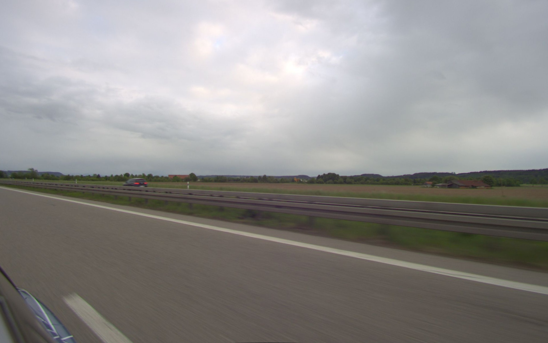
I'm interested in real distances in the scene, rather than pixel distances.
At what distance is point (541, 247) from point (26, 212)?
16.6 metres

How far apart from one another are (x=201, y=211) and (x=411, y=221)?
8.06 metres

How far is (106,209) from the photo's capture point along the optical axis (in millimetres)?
13172

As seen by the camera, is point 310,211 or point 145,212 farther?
point 145,212

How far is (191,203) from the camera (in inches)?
442

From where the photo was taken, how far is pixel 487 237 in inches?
234

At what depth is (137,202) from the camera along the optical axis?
1575 cm

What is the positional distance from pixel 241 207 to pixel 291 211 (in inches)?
81.0

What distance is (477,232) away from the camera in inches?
205

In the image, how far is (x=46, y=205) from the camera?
15102 millimetres

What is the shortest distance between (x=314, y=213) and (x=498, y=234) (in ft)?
12.4

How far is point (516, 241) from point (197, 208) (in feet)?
33.9

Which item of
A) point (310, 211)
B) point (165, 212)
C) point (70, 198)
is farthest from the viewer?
point (70, 198)

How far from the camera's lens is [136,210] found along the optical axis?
12511 mm

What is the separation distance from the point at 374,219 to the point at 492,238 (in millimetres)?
2370

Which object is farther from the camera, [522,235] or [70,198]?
[70,198]

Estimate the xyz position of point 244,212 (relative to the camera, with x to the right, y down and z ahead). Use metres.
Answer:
(-1.02, 1.62, 11.32)

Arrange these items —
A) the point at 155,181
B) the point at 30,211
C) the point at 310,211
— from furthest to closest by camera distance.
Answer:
the point at 155,181 → the point at 30,211 → the point at 310,211

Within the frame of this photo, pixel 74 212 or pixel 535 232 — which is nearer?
pixel 535 232

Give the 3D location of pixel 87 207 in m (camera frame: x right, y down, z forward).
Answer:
(-8.98, 1.78, 14.06)

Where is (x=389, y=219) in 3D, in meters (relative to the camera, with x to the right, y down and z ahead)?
(2.62, 1.05, 6.24)

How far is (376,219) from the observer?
6.38 meters

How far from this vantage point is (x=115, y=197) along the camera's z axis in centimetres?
1722
